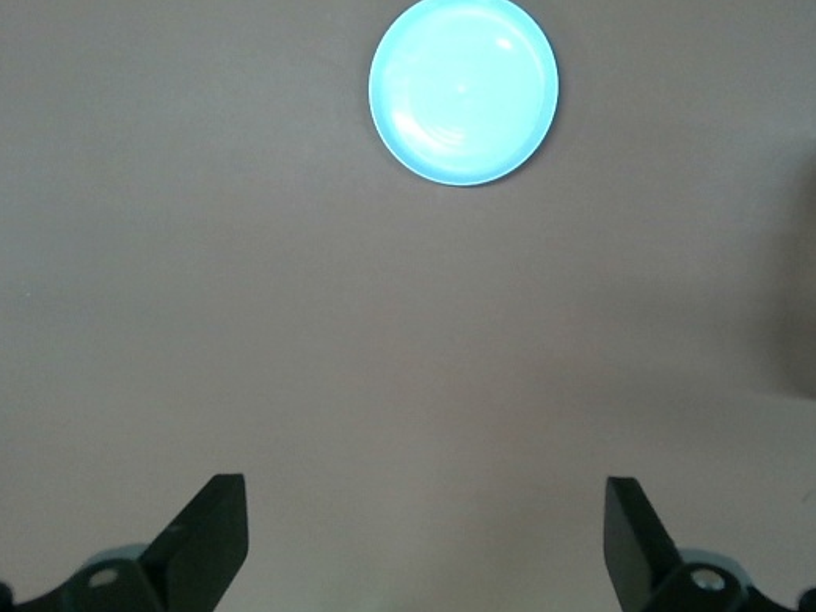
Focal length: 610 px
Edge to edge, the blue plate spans 0.187 m.
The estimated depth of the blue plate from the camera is 0.600 m.
